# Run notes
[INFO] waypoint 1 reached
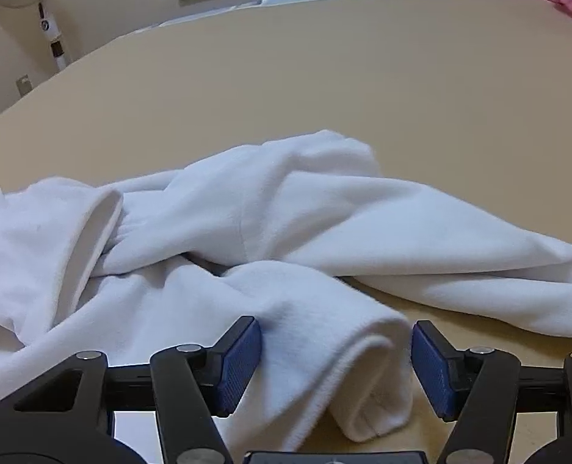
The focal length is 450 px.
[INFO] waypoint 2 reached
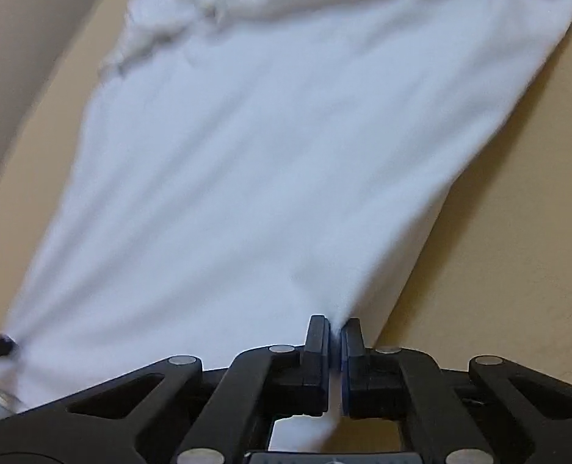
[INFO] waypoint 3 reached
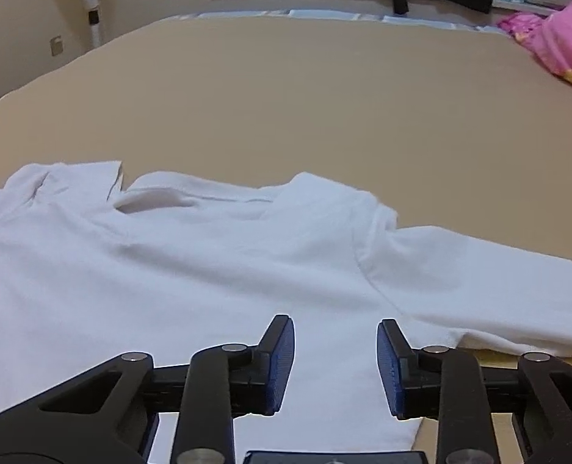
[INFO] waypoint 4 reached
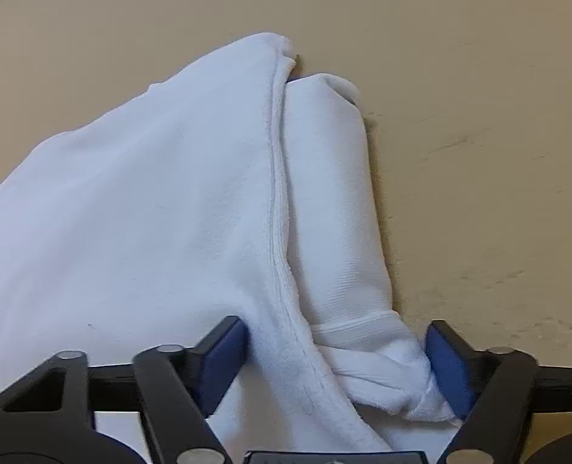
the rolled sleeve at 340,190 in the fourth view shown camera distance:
0.16 meters.
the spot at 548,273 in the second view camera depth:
0.13 meters.
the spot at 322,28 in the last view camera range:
0.29 meters.
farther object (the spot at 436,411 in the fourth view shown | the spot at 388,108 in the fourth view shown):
The spot at 388,108 in the fourth view shown.
